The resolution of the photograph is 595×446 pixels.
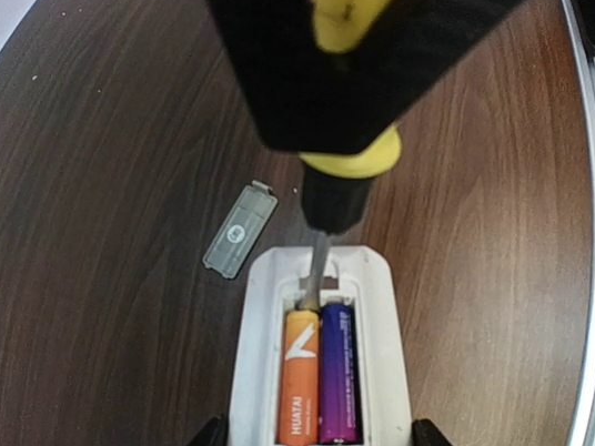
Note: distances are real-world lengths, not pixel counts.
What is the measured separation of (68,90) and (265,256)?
0.326m

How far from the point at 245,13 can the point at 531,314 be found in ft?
0.706

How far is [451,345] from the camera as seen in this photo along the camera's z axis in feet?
0.608

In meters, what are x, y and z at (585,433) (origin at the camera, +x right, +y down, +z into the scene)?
(0.170, 0.122, 0.150)

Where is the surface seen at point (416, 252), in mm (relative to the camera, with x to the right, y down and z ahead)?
(68, 16, 205)

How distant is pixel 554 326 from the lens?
6.91 inches

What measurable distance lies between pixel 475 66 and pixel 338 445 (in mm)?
265

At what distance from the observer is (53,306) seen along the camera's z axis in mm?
239

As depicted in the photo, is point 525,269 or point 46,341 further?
point 46,341

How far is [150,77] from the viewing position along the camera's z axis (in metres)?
0.293

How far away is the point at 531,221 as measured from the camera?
0.649 feet

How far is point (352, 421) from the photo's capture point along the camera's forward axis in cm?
8.1

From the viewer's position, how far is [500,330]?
0.182m

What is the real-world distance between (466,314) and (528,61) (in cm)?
20.3

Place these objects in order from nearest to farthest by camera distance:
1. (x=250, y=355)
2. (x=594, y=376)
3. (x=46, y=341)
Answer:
(x=250, y=355) → (x=594, y=376) → (x=46, y=341)

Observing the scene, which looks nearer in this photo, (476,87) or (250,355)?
(250,355)

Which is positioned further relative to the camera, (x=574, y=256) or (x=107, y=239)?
(x=107, y=239)

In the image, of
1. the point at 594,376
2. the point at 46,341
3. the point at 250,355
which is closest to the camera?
the point at 250,355

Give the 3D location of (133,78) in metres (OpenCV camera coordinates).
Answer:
(-0.146, -0.130, 0.297)

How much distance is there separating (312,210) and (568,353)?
0.647 feet

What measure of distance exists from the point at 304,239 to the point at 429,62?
185 millimetres

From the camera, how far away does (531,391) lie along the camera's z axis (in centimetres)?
16.7

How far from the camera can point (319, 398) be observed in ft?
0.288
